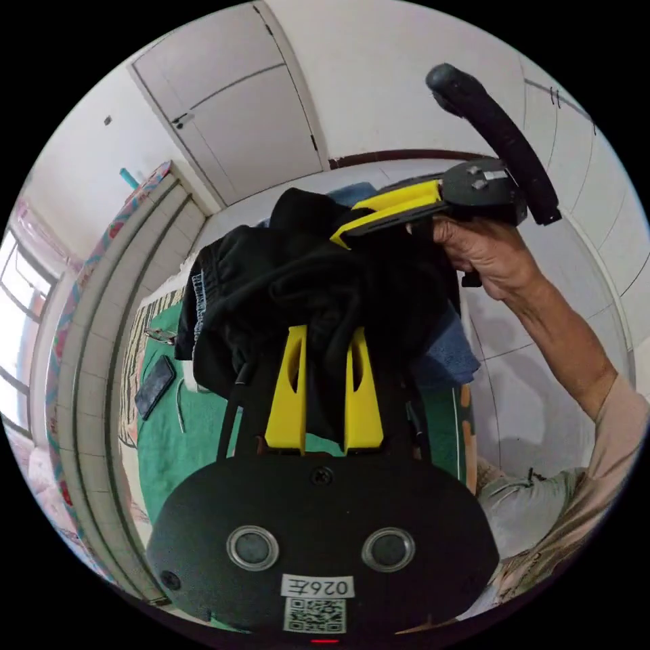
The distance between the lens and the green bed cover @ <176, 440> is 1.1 ft.
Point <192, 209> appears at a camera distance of 5.0 ft.
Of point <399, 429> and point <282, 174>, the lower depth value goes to point <399, 429>.
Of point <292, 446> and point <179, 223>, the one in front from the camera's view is point <292, 446>.
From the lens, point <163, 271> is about 4.1 ft away.
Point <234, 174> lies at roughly 4.6 ft from the camera.
